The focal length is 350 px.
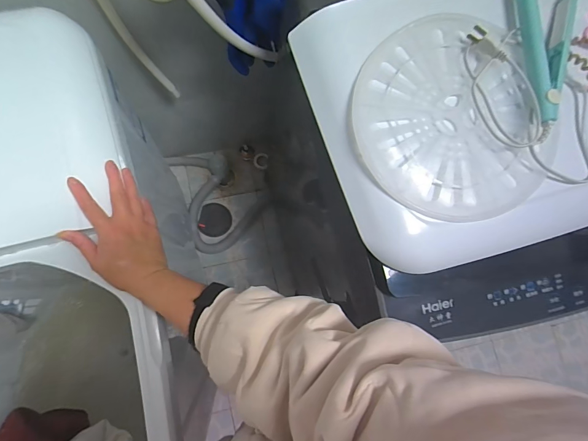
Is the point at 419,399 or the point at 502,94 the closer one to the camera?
the point at 419,399

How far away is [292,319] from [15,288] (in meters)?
0.69

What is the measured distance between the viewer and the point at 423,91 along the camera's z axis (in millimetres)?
408

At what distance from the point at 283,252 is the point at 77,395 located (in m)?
0.71

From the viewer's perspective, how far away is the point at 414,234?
1.372 ft

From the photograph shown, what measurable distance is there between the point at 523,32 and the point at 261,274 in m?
1.02

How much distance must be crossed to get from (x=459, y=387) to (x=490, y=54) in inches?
14.21

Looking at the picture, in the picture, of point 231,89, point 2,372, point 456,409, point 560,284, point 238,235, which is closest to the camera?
point 456,409

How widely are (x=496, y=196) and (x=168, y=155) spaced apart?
1164mm

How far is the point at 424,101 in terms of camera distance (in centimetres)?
40.7

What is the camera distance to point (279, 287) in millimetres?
1282

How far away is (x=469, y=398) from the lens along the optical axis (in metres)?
0.20

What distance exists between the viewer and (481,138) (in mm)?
404

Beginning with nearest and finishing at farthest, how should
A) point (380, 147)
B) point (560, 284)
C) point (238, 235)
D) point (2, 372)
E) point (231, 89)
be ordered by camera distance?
point (380, 147) → point (560, 284) → point (2, 372) → point (231, 89) → point (238, 235)

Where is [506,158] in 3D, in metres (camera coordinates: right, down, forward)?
(0.240, -0.071, 0.411)

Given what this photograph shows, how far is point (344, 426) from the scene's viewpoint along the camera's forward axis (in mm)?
219

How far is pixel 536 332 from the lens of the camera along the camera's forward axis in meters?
1.34

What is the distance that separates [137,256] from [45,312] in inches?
23.09

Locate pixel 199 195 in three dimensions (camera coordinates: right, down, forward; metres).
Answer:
(-0.349, -0.094, 1.279)

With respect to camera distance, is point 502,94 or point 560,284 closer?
point 502,94

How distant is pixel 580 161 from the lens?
1.358 ft

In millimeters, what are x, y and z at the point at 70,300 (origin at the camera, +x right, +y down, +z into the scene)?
(-552, 197, 844)

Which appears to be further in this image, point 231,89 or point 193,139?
point 193,139
